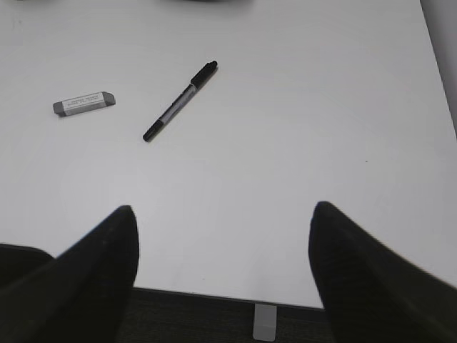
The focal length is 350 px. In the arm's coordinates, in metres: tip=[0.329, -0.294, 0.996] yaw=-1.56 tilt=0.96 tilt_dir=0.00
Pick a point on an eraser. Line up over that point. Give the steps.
Eraser: at (102, 99)
Spot straight below the gripper: (217, 312)
Offset right in the image ≈ -0.130 m
Offset up in the image ≈ 0.218 m
Image right, in the arm's axes = (cos(yaw), sin(yaw)) = (cos(-1.56), sin(-1.56)) = (0.011, -1.000)
Image up, in the arm's axes = (-sin(yaw), cos(yaw)) = (1.000, 0.011)
Move = offset right × image right + offset up × image up = -0.130 × (0.011, -1.000) + 0.218 × (1.000, 0.011) = (0.217, 0.132) m
Target = tip + move = (0.329, -0.294) + (0.217, 0.132) = (0.546, -0.162) m
Distance to move = √(0.217² + 0.132²) = 0.254 m
Lined up to begin with (within 0.02 m)? 0.254 ≥ 0.02, so no
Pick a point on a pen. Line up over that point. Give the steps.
Pen: at (203, 75)
Spot straight below the gripper: (217, 312)
Offset right in the image ≈ -0.017 m
Offset up in the image ≈ 0.261 m
Image right, in the arm's axes = (cos(yaw), sin(yaw)) = (cos(-1.56), sin(-1.56)) = (0.011, -1.000)
Image up, in the arm's axes = (-sin(yaw), cos(yaw)) = (1.000, 0.011)
Move = offset right × image right + offset up × image up = -0.017 × (0.011, -1.000) + 0.261 × (1.000, 0.011) = (0.261, 0.020) m
Target = tip + move = (0.329, -0.294) + (0.261, 0.020) = (0.590, -0.274) m
Distance to move = √(0.261² + 0.020²) = 0.262 m
Lined up to begin with (within 0.02 m)? 0.262 ≥ 0.02, so no
